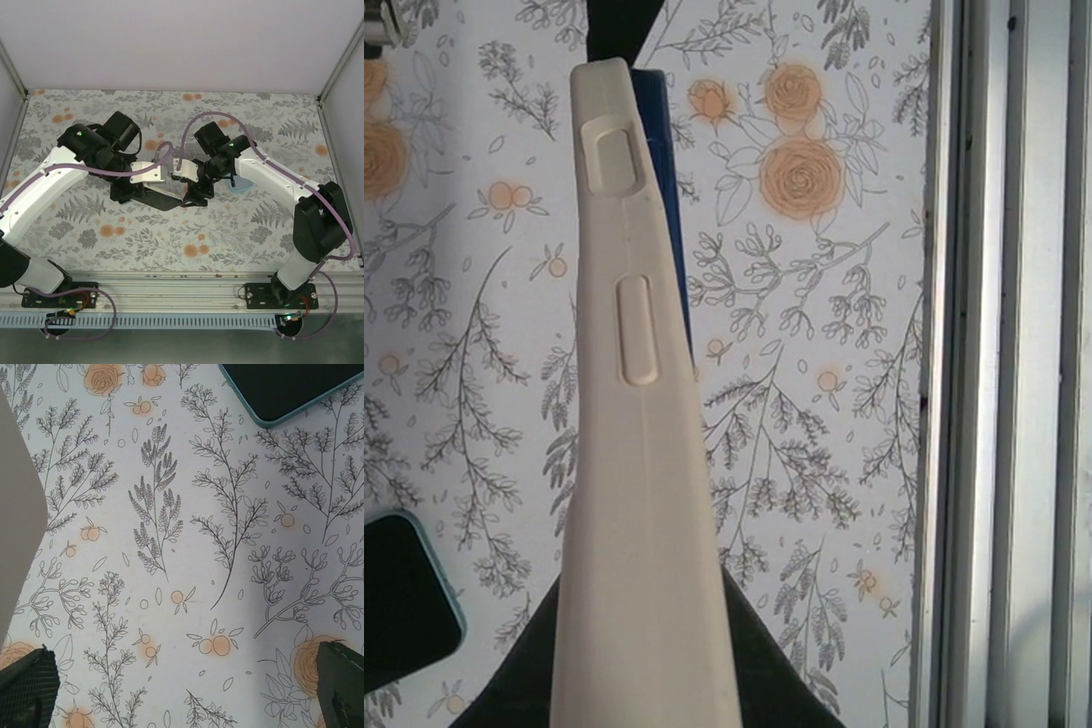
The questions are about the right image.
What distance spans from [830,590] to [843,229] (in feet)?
0.554

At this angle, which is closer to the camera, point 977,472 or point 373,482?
point 373,482

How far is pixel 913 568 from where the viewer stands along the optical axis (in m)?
0.323

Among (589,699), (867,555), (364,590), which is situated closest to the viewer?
(589,699)

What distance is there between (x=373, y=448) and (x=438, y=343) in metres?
0.057

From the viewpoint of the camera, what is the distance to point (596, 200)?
0.295 ft

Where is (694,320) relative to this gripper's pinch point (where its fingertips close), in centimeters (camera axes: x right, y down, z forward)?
(-0.5, -5.4, 21.2)

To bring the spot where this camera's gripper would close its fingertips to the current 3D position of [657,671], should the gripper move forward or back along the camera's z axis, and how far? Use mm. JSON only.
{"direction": "back", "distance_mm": 44}

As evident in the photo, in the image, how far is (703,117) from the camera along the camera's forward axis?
1.011 feet

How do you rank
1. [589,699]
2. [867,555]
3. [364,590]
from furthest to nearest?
[867,555], [364,590], [589,699]

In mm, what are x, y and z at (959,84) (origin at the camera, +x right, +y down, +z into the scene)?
(109, -134, 331)

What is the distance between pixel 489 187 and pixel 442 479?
0.449 ft

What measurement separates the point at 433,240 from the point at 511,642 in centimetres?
26.2

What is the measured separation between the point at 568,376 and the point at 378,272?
0.100 meters

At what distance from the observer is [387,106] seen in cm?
28.3

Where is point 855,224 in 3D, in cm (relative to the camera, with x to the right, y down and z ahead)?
(5.9, -6.6, 32.0)

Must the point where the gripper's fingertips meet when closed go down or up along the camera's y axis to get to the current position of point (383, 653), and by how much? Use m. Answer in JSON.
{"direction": "down", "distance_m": 0.095}

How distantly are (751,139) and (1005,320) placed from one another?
147 mm

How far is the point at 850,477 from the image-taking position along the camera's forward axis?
31.8 centimetres

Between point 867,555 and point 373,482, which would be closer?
point 373,482

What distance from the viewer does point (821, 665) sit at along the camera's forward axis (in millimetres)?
64

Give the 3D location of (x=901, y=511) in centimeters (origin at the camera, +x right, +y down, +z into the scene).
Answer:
(7.9, 6.9, 32.2)

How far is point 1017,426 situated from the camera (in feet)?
1.081

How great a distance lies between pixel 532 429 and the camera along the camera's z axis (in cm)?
29.3

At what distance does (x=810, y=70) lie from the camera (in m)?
0.318

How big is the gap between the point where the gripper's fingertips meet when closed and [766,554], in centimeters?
22.5
